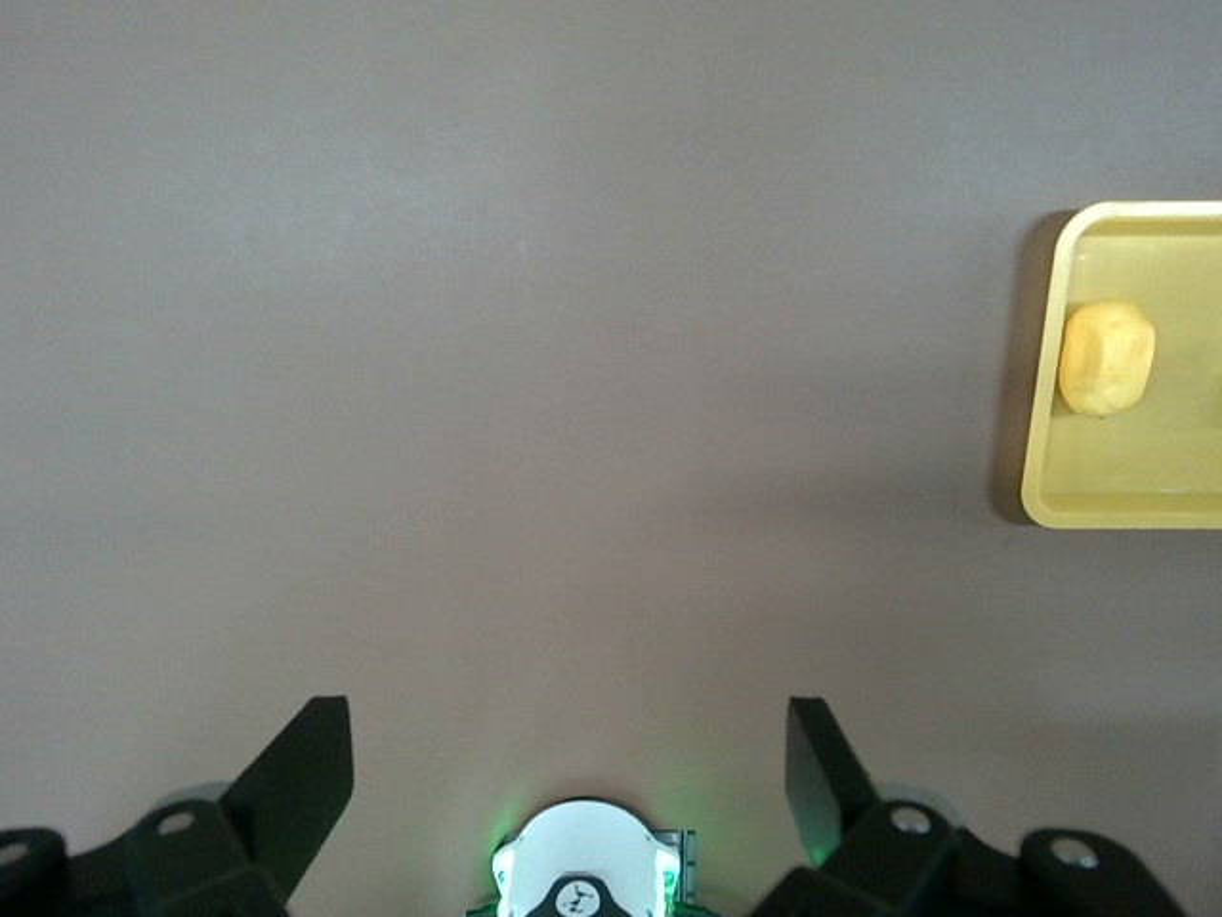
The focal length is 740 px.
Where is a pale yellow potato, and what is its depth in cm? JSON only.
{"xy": [1110, 335], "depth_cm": 56.6}
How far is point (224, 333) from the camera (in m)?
0.619
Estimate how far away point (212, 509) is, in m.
0.656
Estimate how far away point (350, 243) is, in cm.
59.9
